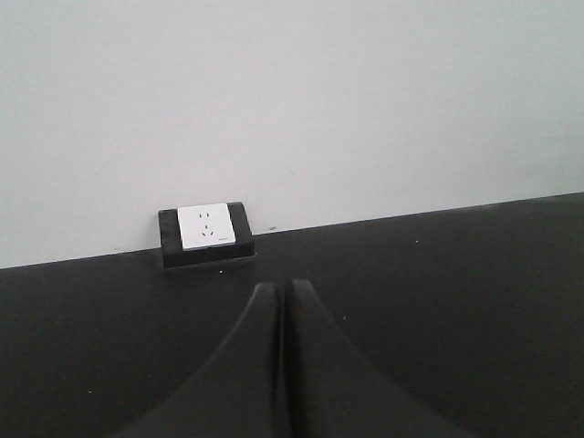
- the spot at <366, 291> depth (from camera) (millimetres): 636
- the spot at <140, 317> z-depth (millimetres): 579
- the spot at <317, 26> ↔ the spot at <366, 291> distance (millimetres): 441
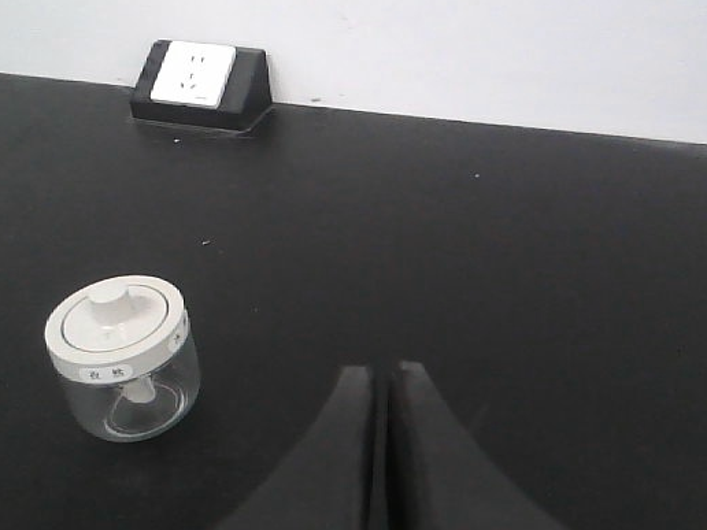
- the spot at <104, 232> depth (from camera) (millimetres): 647
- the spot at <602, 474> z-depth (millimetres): 416
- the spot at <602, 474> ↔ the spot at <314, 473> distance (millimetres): 380
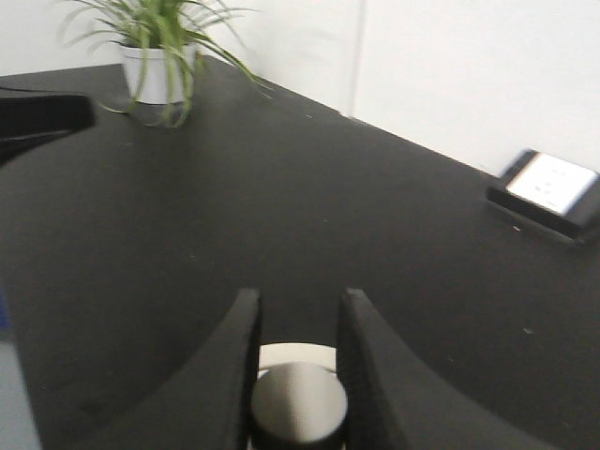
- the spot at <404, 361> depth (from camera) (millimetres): 86
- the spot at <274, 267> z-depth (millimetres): 576
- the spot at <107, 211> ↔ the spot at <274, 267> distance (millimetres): 273
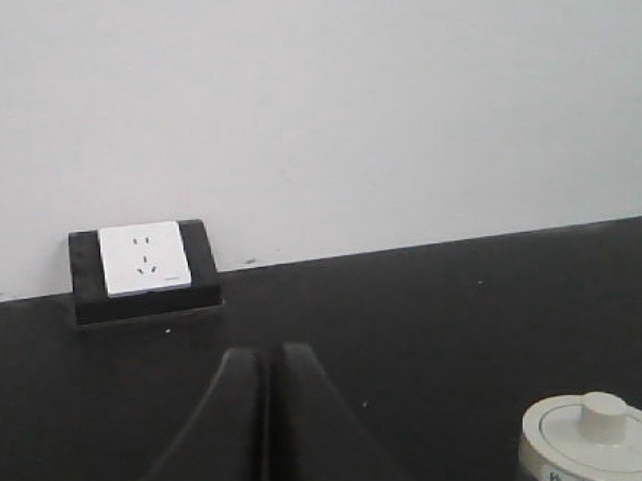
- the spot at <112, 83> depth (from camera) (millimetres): 729
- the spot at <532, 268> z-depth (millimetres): 860
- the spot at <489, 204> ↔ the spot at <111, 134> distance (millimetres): 496
